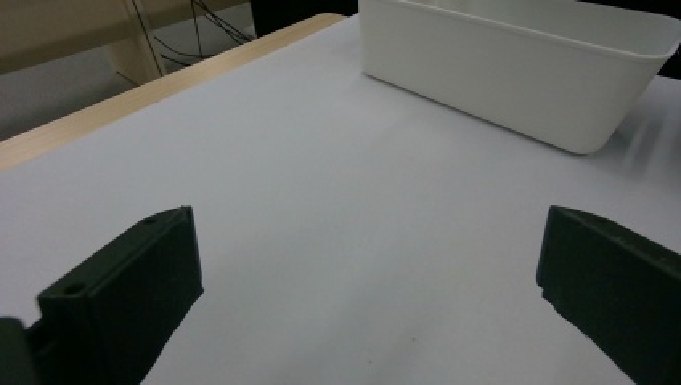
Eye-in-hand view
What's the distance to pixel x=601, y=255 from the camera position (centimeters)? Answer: Close to 7.5 centimeters.
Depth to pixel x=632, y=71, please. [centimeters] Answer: Roughly 25.1 centimeters from the viewpoint.
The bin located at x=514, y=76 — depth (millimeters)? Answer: The bin located at x=514, y=76 sits about 302 millimeters away.
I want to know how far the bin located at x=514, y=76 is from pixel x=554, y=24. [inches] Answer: Looks like 4.6 inches.
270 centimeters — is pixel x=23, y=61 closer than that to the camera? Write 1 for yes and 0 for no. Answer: 1
